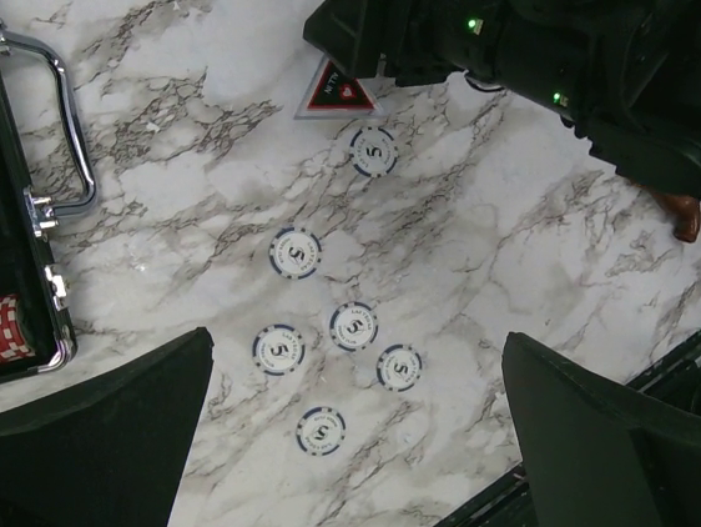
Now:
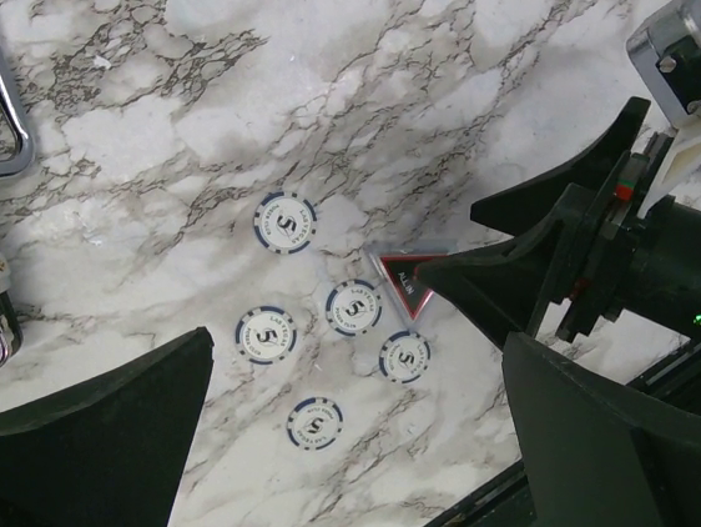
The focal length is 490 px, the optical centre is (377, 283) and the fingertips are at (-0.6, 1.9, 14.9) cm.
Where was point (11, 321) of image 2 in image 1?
[71, 331]
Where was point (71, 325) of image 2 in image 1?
[116, 339]
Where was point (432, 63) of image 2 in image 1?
[414, 123]
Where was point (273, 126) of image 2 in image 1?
[286, 175]
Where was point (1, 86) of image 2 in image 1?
[77, 146]
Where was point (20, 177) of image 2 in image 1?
[84, 216]
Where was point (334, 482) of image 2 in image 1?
[339, 488]
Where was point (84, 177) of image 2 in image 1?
[133, 216]
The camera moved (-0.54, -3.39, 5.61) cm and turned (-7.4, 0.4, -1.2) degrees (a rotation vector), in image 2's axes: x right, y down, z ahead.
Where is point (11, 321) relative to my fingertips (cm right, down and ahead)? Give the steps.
Match in image 1: (71, 331)
Lens distortion: small
With the camera's turn undone = (71, 331) rotated by (7.4, -0.4, 1.2) degrees = (67, 261)
Parallax in y = 261 − 321 = -60 px
Pixels from centre = 261 − 283 = -22 px
Depth = (focal length × move down − pixels from centre × move ahead) ÷ parallax = (490 × (-3.39) − (-22) × 5.61) ÷ (-60) = (-1661.1 − (-123.42)) ÷ (-60) = -1537.68 ÷ (-60) = 25.6 cm
Right of the camera ≈ -19.4 cm
Down from the camera ≈ 2.0 cm
From the fingertips = (right, down, depth) − fingertips = (-19.4, 2.0, 25.6) − (-0.6, 1.9, 14.9) = (-18.8, 0.1, 10.7) cm
Between the fingers? no
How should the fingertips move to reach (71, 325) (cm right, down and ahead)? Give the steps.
Match in image 1: (116, 339)
Lens distortion: small
With the camera's turn undone = (116, 339) rotated by (7.4, -0.4, 1.2) degrees = (113, 270)
Parallax in y = 270 − 325 = -55 px
Pixels from centre = 270 − 283 = -13 px
Depth = (focal length × move down − pixels from centre × move ahead) ÷ parallax = (490 × (-3.39) − (-13) × 5.61) ÷ (-55) = (-1661.1 − (-72.93)) ÷ (-55) = -1588.17 ÷ (-55) = 28.9 cm
Right of the camera ≈ -18.3 cm
Down from the camera ≈ 2.5 cm
From the fingertips = (right, down, depth) − fingertips = (-18.3, 2.5, 28.9) − (-0.6, 1.9, 14.9) = (-17.7, 0.6, 14.0) cm
Between the fingers? no
